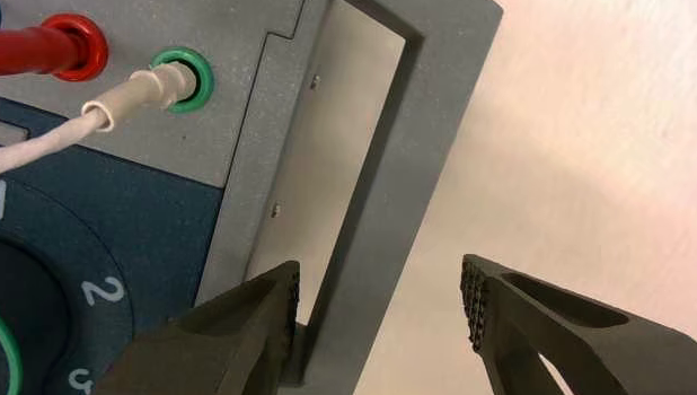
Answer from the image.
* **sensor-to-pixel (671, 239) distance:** 20.9 cm
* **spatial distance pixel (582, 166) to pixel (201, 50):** 16.3 cm
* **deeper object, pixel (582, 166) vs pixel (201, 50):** Pixel (582, 166)
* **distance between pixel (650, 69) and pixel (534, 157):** 5.6 cm
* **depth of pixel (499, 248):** 21.0 cm
